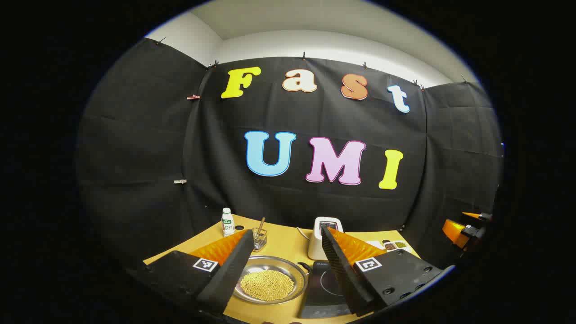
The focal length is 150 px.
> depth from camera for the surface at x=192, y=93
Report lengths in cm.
88.2 centimetres
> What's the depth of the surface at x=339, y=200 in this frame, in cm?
89.2 centimetres
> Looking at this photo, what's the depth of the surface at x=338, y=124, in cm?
87.4 centimetres
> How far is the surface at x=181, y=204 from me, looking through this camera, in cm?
88.4 centimetres
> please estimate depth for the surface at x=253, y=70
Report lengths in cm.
89.2 centimetres
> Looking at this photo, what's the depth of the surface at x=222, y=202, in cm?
94.9 centimetres
